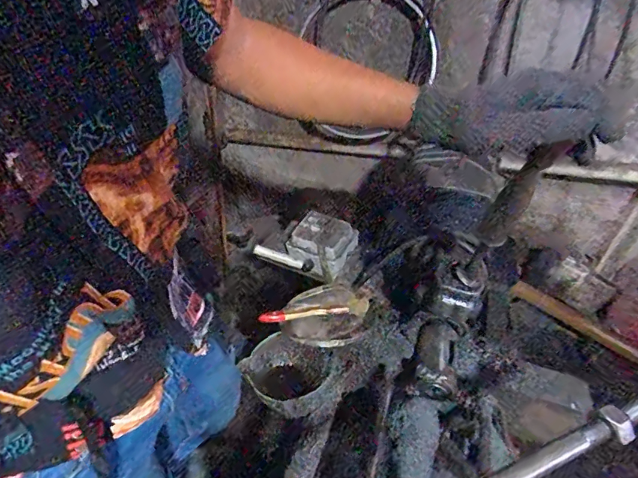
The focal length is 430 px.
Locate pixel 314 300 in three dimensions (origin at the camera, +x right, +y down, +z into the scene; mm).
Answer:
(-8, 99, 695)

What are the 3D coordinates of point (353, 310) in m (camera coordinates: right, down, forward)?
(0.055, 0.116, 0.697)

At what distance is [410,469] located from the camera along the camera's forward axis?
640 mm

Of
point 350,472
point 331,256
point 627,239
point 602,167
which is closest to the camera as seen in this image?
point 350,472

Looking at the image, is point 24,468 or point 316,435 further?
point 316,435

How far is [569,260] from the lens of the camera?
1.49 meters

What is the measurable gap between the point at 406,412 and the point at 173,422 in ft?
1.15

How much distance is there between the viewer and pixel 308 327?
66.9 cm

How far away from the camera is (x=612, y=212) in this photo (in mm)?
1385

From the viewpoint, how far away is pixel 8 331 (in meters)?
0.25

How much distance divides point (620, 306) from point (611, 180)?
44.9 centimetres

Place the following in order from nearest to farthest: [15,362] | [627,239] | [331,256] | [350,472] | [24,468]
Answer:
[15,362]
[24,468]
[350,472]
[331,256]
[627,239]

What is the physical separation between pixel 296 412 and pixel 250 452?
0.09m

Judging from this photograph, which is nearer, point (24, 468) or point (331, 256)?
point (24, 468)

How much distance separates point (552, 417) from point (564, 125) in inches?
16.35

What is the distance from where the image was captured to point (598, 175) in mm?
1343

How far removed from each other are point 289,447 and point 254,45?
0.55 meters

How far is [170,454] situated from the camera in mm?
624

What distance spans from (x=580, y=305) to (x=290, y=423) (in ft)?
4.19

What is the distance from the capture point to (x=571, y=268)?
148.1 centimetres

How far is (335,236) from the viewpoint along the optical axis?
894 millimetres

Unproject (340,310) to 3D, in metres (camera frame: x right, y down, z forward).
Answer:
(0.035, 0.115, 0.694)

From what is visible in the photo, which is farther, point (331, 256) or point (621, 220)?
point (621, 220)
